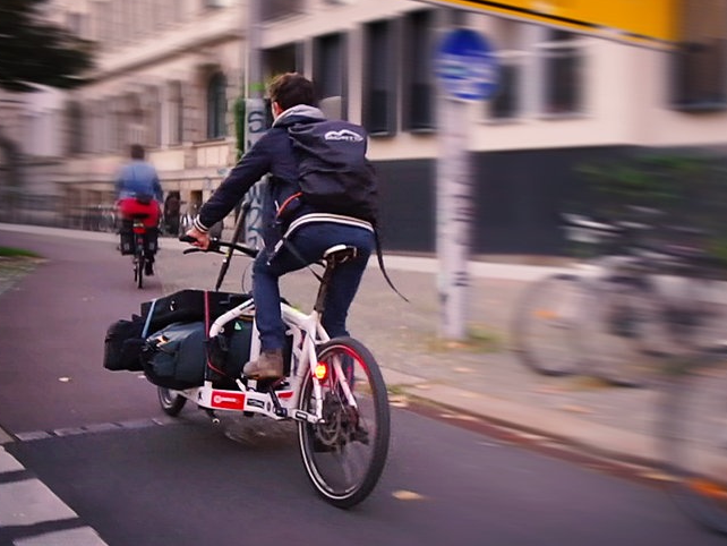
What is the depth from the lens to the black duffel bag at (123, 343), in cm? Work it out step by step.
Edges: (132, 314), (132, 371)
Real size parallel to the image plane ≈ 31.9 cm
Apparent size = 371 - 314 = 57 px
Focal length ≈ 1060 px
Distance = focal length · real size / apparent size = 1060 · 31.9 / 57 = 593.2 cm
